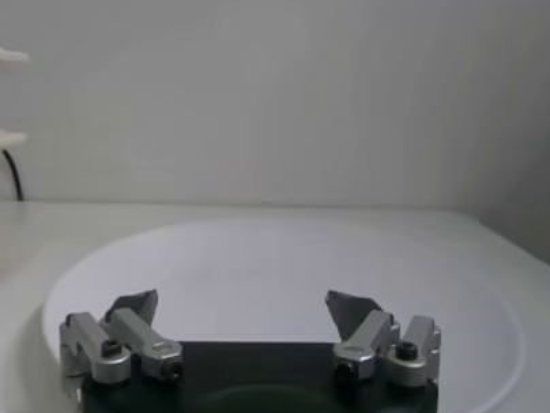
Is distance camera to the spot at pixel (124, 250) smaller than 0.24 meters? Reply YES or NO.
Answer: NO
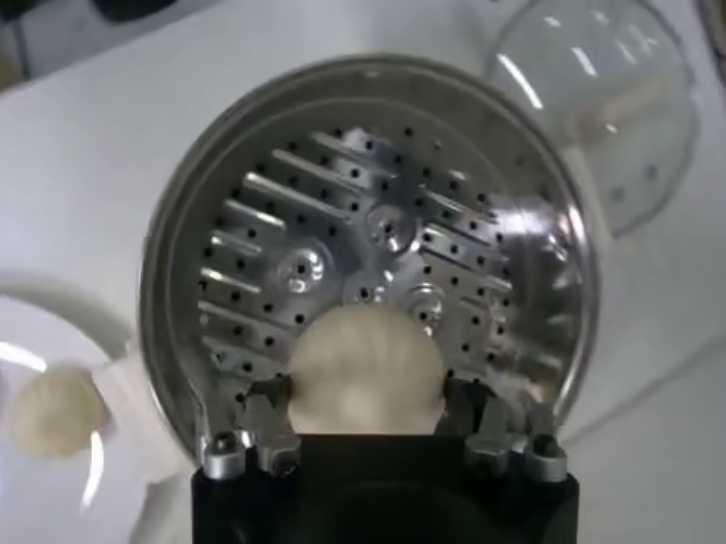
Is distance camera to the spot at pixel (651, 55) smaller than 0.8 meters? Reply YES or NO.
Answer: YES
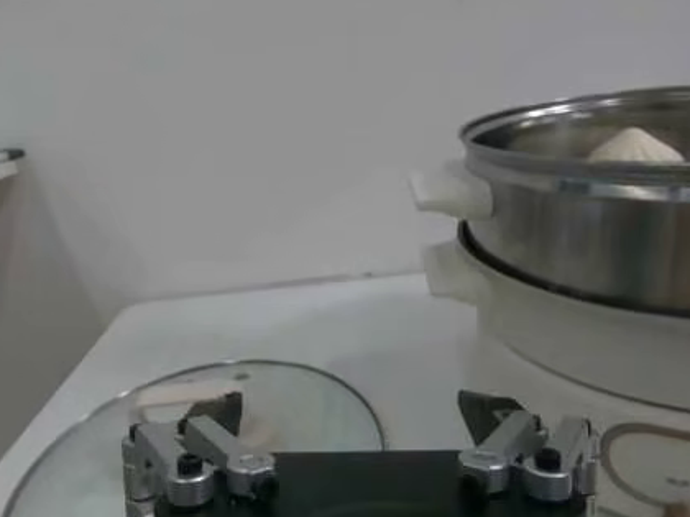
Is distance camera to the spot at pixel (478, 114) smaller than 0.5 meters? Reply YES or NO.
Answer: NO
